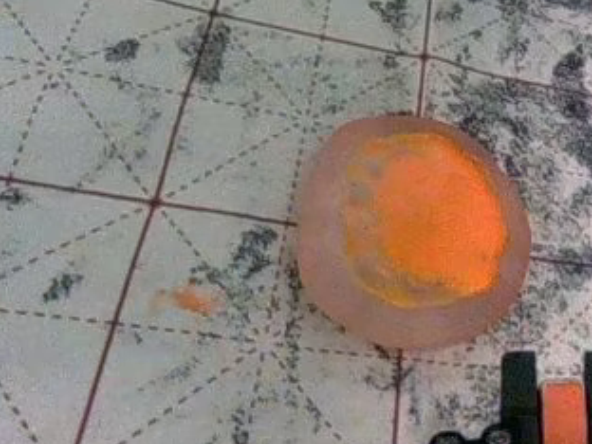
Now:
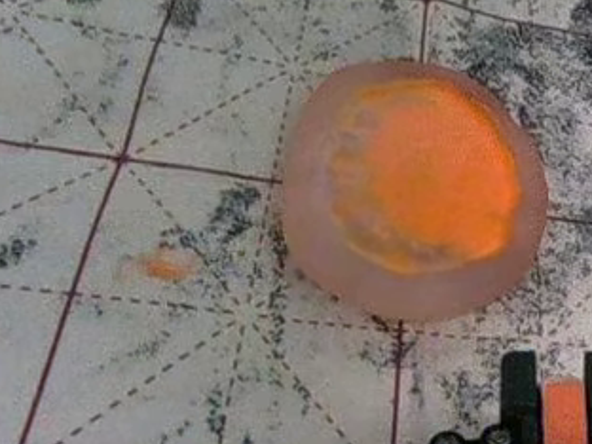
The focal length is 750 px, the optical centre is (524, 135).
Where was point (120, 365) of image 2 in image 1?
[157, 387]
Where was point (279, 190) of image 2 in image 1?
[294, 232]
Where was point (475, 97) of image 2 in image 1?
[466, 148]
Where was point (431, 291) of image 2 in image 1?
[428, 323]
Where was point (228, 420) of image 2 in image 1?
[250, 436]
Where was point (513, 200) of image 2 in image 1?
[500, 241]
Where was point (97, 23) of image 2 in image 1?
[133, 79]
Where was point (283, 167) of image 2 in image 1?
[297, 211]
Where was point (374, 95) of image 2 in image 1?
[379, 147]
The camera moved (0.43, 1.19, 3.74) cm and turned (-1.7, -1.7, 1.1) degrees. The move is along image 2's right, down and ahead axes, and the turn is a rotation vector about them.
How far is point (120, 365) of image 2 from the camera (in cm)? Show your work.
Same point in image 1: (157, 387)
Lens distortion: small
Corrected for the turn = (157, 387) rotated by (1.7, 1.7, -1.1) degrees = (192, 366)
Shift in x = 192 - 120 = 72 px
Pixels from centre = 192 - 524 = -332 px
Depth = (focal length * move right - pixels from centre * move ahead) / shift = (750 * 0.43 - (-332) * 3.74) / 72 = (322.5 - (-1241.68)) / 72 = 1564.18 / 72 = 21.7 cm
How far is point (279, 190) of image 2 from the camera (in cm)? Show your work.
Same point in image 1: (294, 232)
Lens distortion: small
Corrected for the turn = (294, 232) rotated by (1.7, 1.7, -1.1) degrees = (321, 213)
Shift in x = 321 - 279 = 42 px
Pixels from centre = 321 - 524 = -203 px
Depth = (focal length * move right - pixels from centre * move ahead) / shift = (750 * 0.43 - (-203) * 3.74) / 42 = (322.5 - (-759.22)) / 42 = 1081.72 / 42 = 25.8 cm
